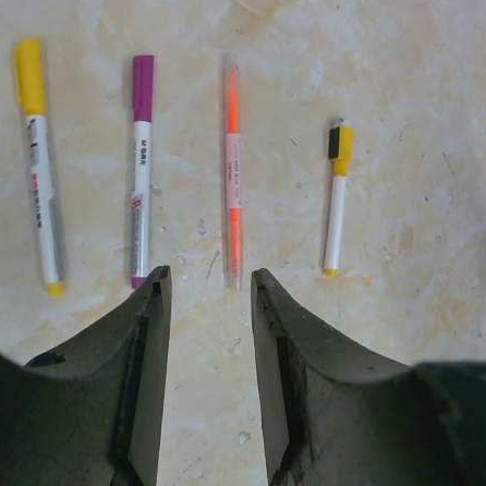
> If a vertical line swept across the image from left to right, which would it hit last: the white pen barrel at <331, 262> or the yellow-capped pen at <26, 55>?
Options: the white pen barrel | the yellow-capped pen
the white pen barrel
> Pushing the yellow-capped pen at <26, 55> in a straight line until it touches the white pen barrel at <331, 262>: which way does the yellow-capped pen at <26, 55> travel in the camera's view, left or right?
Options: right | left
right
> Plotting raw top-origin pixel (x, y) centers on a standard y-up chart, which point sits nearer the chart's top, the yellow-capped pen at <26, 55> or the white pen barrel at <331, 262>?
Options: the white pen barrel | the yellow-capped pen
the white pen barrel
